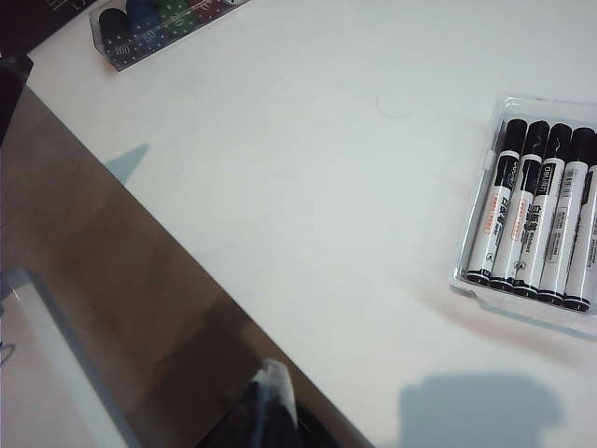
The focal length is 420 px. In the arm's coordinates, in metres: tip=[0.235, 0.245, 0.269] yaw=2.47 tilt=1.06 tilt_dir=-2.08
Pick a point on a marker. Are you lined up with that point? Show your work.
Marker: pixel (492, 221)
Spot straight below the gripper: (385, 432)
Error right in the picture ≈ 0.092 m
Error up in the picture ≈ 0.142 m
Picture right, in the arm's axes = (cos(yaw), sin(yaw)) = (cos(2.47), sin(2.47)) = (-0.783, 0.622)
Picture up, in the arm's axes = (-sin(yaw), cos(yaw)) = (-0.622, -0.783)
Move = error right × picture right + error up × picture up = 0.092 × (-0.783, 0.622) + 0.142 × (-0.622, -0.783) = (-0.160, -0.054) m
Goal = tip + move = (0.235, 0.245) + (-0.160, -0.054) = (0.075, 0.191) m
Distance to move = √((-0.160)² + (-0.054)²) = 0.169 m
Lined up (within 0.02 m)? 0.169 ≥ 0.02, so no
